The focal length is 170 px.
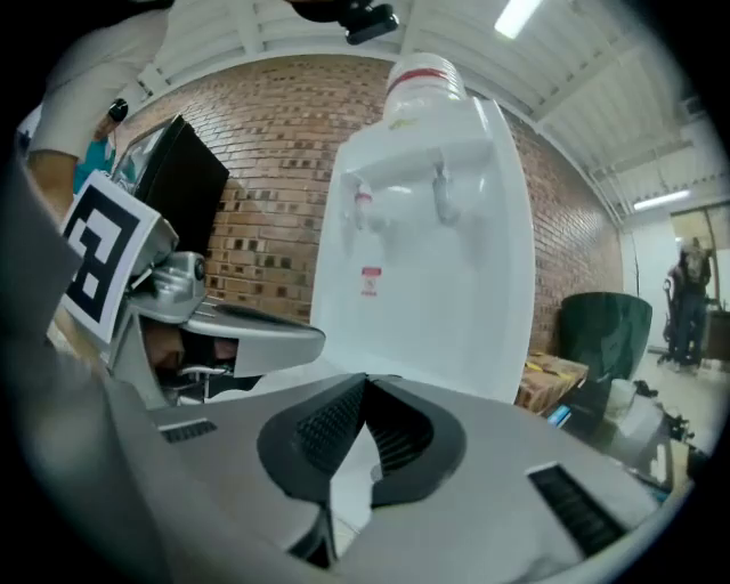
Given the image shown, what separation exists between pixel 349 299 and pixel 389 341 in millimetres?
91

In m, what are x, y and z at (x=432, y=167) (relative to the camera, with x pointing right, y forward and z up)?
(0.096, 0.203, 0.170)

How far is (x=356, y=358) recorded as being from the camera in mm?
254

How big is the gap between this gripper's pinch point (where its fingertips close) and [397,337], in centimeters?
13.1

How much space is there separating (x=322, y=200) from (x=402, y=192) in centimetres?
56.4

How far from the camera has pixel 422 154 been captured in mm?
196

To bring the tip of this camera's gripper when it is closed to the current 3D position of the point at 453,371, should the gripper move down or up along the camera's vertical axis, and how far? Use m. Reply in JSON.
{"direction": "down", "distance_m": 0.047}

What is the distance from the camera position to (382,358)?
0.234m

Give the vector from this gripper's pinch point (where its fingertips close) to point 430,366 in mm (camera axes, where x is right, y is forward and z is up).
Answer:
(90, 91, -46)

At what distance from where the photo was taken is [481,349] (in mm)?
160

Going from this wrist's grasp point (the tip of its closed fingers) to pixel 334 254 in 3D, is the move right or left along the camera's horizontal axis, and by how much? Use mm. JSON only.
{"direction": "left", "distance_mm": 42}

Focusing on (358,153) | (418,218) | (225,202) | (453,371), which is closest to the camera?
(453,371)

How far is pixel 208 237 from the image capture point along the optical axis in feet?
2.018

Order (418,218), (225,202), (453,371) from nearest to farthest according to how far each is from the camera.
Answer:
(453,371) < (418,218) < (225,202)

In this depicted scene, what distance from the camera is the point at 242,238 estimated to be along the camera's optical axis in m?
0.649

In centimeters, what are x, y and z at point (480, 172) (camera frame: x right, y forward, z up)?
(14.7, 16.9, 14.6)

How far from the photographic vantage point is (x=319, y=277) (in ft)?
0.911

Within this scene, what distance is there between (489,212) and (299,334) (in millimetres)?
229

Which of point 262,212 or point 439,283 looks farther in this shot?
point 262,212

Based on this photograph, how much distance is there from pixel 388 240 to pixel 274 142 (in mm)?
937

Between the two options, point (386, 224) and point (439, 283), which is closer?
point (439, 283)

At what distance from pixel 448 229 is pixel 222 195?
97.9 cm

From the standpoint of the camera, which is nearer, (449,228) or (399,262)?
(449,228)

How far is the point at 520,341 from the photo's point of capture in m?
0.126

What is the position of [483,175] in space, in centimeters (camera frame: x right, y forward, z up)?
(14.8, 16.7, 14.1)

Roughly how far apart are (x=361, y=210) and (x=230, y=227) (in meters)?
0.755

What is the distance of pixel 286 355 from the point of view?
11.2 centimetres
